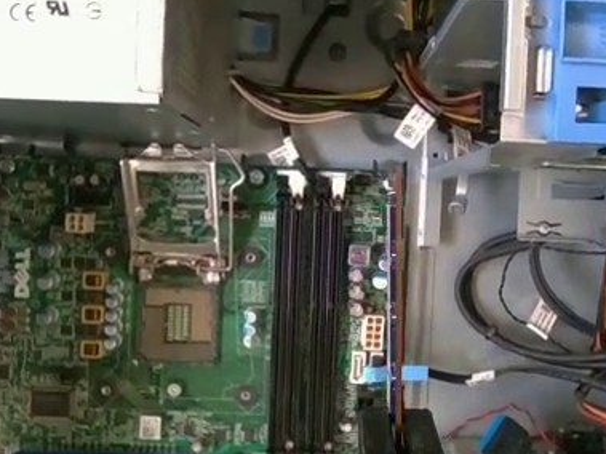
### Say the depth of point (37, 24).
Looks like 20 centimeters.

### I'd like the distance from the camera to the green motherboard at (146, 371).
It's roughly 35 centimeters from the lens.

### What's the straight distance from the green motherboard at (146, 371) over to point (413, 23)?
~23 centimeters

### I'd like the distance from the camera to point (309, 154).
Maybe 35 centimeters.

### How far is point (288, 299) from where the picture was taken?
34 centimeters or so.

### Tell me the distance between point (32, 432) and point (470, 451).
They're about 24 centimeters apart.

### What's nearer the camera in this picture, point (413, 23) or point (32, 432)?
Closer: point (413, 23)

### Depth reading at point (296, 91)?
34 centimeters.

